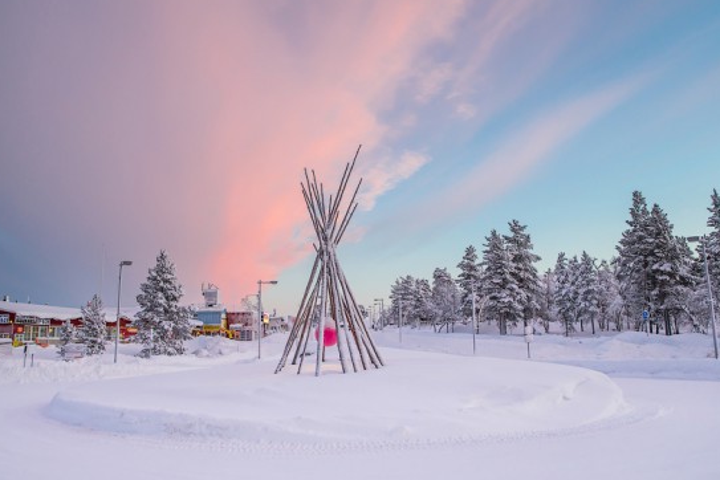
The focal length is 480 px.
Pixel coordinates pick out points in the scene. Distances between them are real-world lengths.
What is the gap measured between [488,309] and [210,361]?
26.0 meters

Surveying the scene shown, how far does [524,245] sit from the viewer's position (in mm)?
46008

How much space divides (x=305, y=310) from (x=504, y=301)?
31.8 m

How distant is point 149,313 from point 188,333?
306 cm

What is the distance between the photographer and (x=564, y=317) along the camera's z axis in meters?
55.6

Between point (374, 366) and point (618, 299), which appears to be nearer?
point (374, 366)

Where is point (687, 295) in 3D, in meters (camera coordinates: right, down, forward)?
(14.17, 2.39, 21.23)

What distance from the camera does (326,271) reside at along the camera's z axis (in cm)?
1443

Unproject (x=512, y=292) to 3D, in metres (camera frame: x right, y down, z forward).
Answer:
(13.53, 4.67, 43.13)

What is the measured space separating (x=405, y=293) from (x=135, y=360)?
4969 centimetres

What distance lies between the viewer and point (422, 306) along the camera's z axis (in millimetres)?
68701

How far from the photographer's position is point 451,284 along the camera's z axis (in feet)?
220

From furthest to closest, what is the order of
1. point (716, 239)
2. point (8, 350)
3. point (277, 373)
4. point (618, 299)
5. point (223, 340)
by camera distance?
point (618, 299), point (223, 340), point (8, 350), point (277, 373), point (716, 239)

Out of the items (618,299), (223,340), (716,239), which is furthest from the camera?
(618,299)

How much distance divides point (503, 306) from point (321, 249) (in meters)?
31.8

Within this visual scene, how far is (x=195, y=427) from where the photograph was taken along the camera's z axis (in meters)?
8.12

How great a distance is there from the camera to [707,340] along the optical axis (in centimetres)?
2124

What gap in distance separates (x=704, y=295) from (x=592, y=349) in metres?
13.2

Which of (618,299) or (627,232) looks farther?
(618,299)

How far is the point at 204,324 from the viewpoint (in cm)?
6080

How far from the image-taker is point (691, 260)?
742 inches

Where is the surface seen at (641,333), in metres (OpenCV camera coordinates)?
(17.28, 5.76, 30.06)

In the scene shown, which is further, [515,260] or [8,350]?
[515,260]
